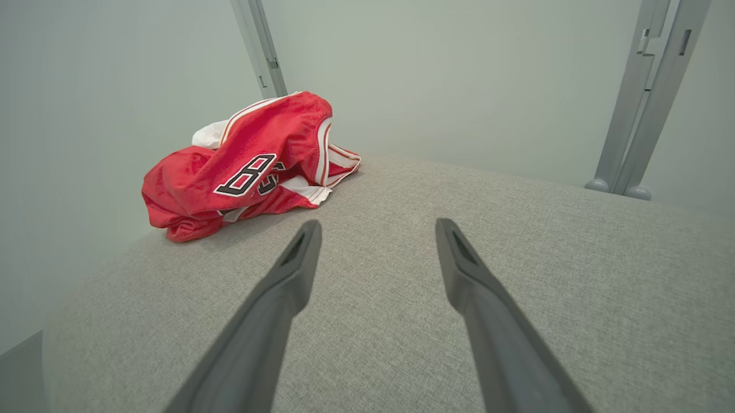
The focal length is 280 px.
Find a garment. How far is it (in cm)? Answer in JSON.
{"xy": [269, 170], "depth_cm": 31.5}
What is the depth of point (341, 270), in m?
0.256
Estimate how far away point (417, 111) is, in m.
0.730
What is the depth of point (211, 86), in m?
0.799
